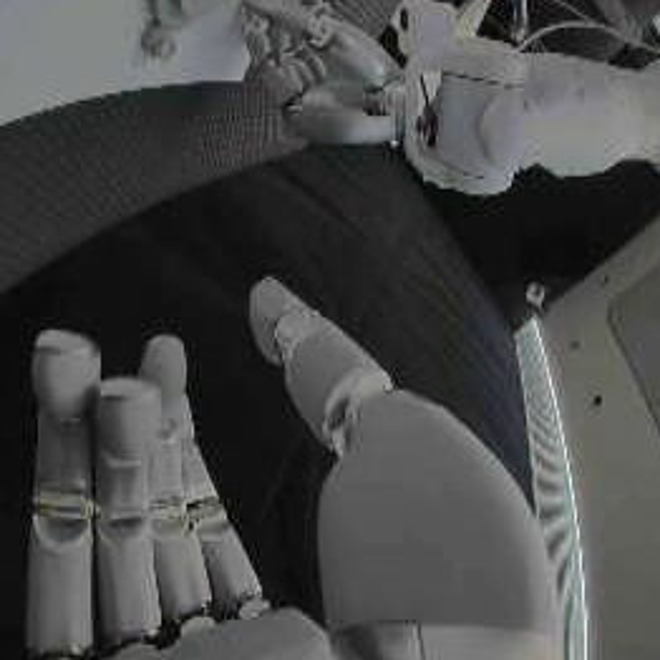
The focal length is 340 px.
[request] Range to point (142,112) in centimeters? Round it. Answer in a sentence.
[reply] It's about 25 cm away.
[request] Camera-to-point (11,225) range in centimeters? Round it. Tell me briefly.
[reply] Somewhere near 18 cm.
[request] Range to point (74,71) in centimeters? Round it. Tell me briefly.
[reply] Somewhere near 16 cm.
